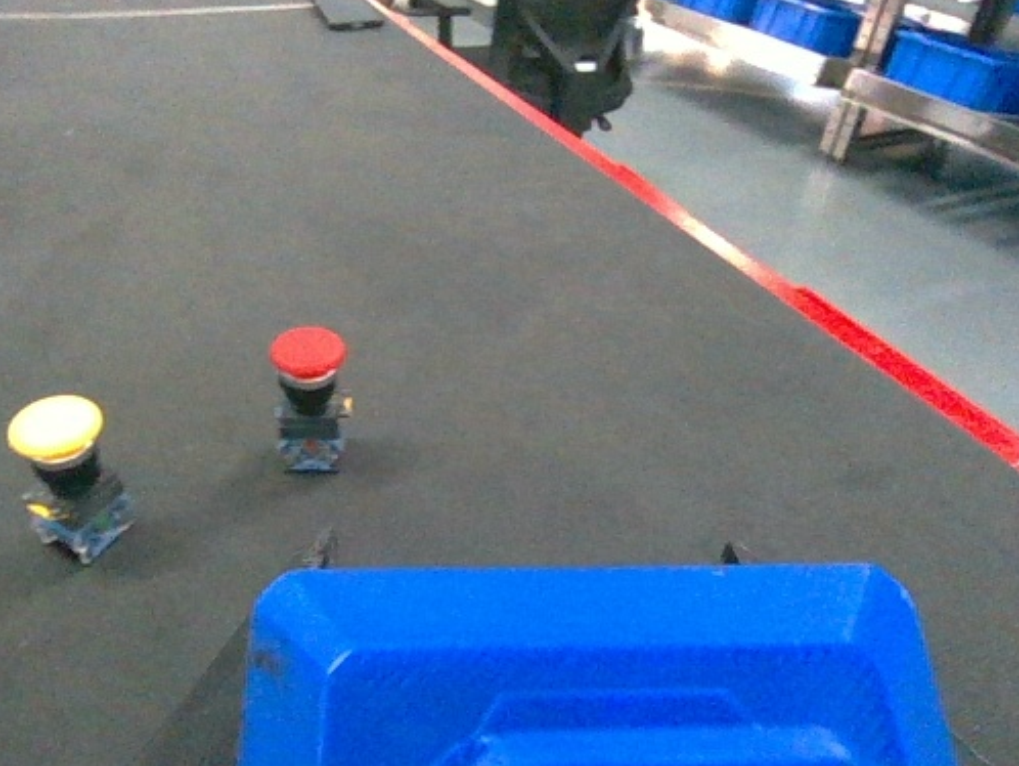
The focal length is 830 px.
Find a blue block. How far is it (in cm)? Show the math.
Pixel: (600, 728)
Opposite edges: (244, 715), (944, 715)
Size in the image = 944 - 244 = 700 px
Actual size ≈ 5.8 cm
Distance = focal length · actual size / size in the image = 830 · 5.8 / 700 = 6.9 cm
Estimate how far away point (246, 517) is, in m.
0.439
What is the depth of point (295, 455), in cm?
45.9
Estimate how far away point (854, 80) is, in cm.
286.1
